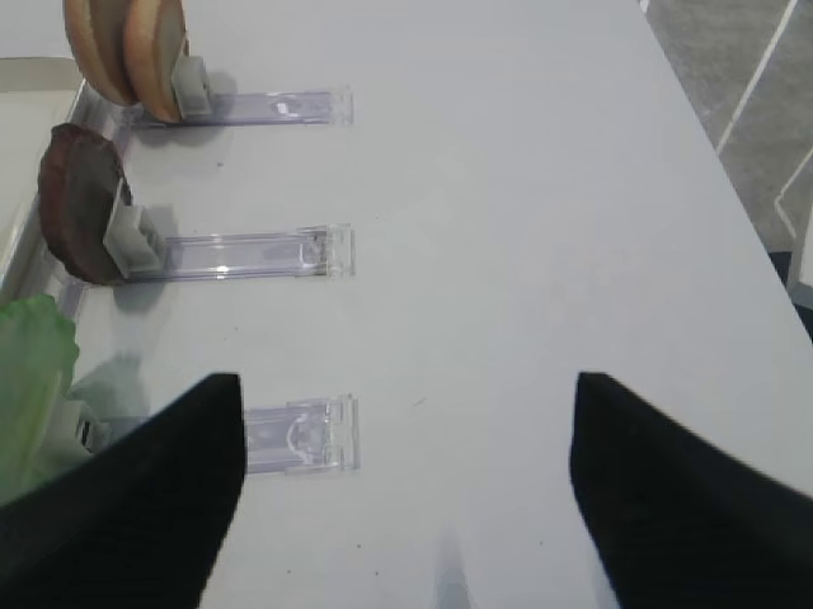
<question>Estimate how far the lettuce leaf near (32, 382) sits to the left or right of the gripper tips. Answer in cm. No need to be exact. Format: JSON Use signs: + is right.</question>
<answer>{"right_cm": -15}</answer>
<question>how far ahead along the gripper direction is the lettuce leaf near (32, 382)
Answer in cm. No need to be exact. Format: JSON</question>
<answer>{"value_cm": 11}</answer>
